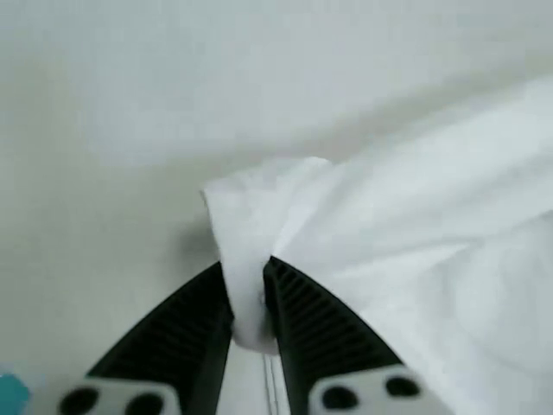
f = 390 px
1. Check whether the distance from the camera to the spot at column 238, row 150 is below 400 millimeters.
Yes.
2. Estimate, in the real 3D scene, the distance from the white shirt near column 415, row 225 to the white table near column 104, row 130.
About 154 millimeters.
3. In this picture, how far from the camera is the spot at column 383, row 46?
About 178 millimeters.
4. Check whether the distance from the camera to the white table near column 104, row 130 is below 500 millimeters.
Yes.
5. The spot at column 278, row 50 to the spot at column 383, row 46, how far?
About 48 millimeters.
